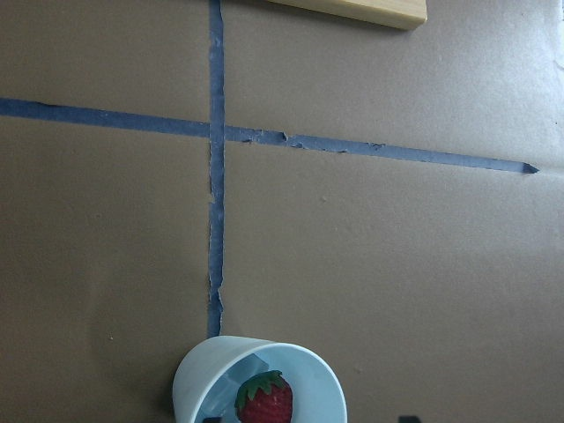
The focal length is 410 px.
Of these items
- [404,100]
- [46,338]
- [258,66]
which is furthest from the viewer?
[404,100]

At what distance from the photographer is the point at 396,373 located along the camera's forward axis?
1.011 feet

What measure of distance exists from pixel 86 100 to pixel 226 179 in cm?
9.3

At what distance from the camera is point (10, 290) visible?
0.696ft

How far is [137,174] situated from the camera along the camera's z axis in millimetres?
244

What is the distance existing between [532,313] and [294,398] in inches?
10.78

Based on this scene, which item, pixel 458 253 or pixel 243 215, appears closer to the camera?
pixel 243 215

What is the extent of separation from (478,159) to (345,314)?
19.2 centimetres

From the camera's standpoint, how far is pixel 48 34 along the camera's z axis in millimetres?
231

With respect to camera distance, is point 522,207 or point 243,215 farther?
point 522,207

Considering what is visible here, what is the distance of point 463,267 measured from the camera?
0.348 m

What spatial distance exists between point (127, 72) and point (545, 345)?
42.2cm

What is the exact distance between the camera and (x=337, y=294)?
29.4cm

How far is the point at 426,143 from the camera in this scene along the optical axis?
343mm

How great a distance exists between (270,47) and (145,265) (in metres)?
0.172

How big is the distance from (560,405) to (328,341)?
0.266 m

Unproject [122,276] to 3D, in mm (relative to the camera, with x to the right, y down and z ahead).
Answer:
(-92, 36, 235)

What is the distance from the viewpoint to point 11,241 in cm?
21.4

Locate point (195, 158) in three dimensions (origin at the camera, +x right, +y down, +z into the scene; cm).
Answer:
(-5.5, -3.5, 26.0)

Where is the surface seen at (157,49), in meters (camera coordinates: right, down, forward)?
(-0.078, -0.103, 0.256)

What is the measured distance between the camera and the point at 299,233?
28.5cm

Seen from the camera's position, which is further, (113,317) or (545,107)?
(545,107)

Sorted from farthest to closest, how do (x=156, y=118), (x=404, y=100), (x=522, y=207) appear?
(x=522, y=207), (x=404, y=100), (x=156, y=118)
